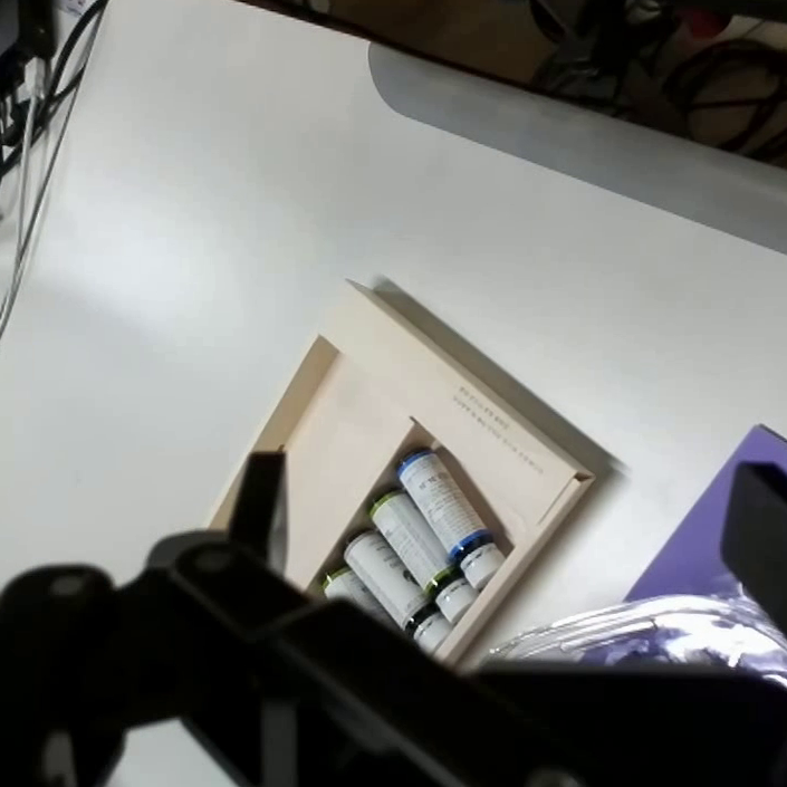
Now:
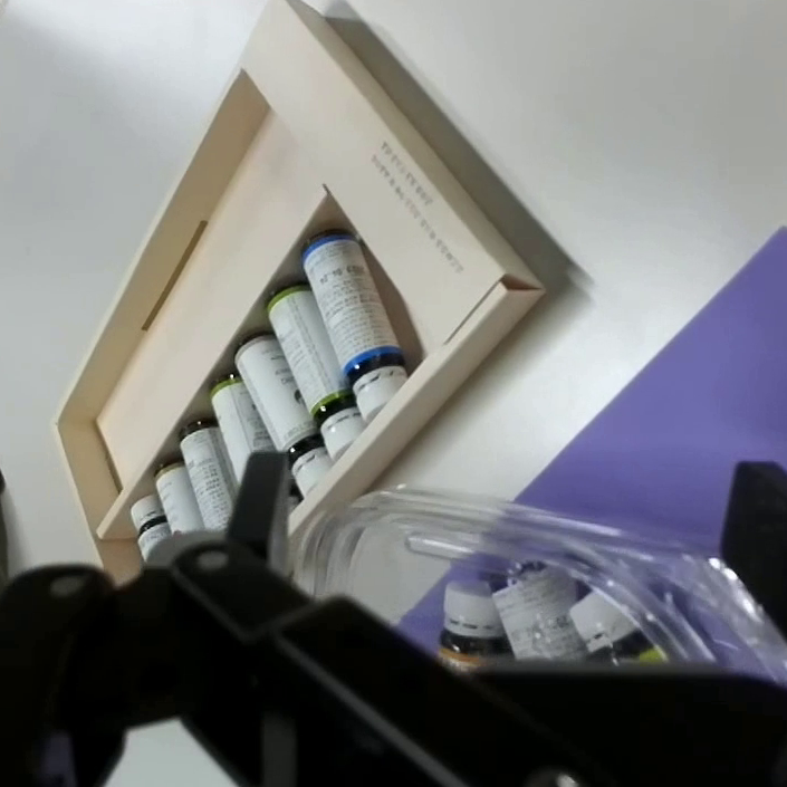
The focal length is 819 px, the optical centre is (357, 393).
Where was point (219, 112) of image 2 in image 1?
[301, 365]
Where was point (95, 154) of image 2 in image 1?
[152, 395]
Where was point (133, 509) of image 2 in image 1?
hidden
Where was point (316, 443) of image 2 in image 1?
[431, 610]
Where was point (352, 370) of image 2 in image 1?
[458, 551]
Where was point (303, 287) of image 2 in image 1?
[398, 492]
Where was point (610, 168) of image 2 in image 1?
[626, 392]
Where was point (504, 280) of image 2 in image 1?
[576, 476]
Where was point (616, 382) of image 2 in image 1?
[662, 534]
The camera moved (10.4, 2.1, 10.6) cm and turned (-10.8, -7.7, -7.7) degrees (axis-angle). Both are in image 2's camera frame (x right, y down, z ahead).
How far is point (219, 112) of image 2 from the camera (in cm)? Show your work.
Same point in image 1: (301, 365)
Lens distortion: small
With the camera's turn undone = (301, 365) rotated by (10.8, 7.7, 7.7) degrees = (426, 208)
Disparity in x = 426 - 219 = 207 px
Pixels from centre = 426 - 357 = 69 px
Depth = (focal length * move right - pixels from centre * move ahead) / disparity = (819 * 10.4 - 69 * 10.6) / 207 = (8517.6 - 731.4) / 207 = 7786.2 / 207 = 37.6 cm
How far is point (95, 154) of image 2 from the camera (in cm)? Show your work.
Same point in image 1: (152, 395)
Lens distortion: small
With the camera's turn undone = (152, 395) rotated by (10.8, 7.7, 7.7) degrees = (275, 221)
Disparity in x = 275 - 95 = 180 px
Pixels from centre = 275 - 357 = -82 px
Depth = (focal length * move right - pixels from centre * move ahead) / disparity = (819 * 10.4 - (-82) * 10.6) / 180 = (8517.6 - (-869.2)) / 180 = 9386.8 / 180 = 52.1 cm
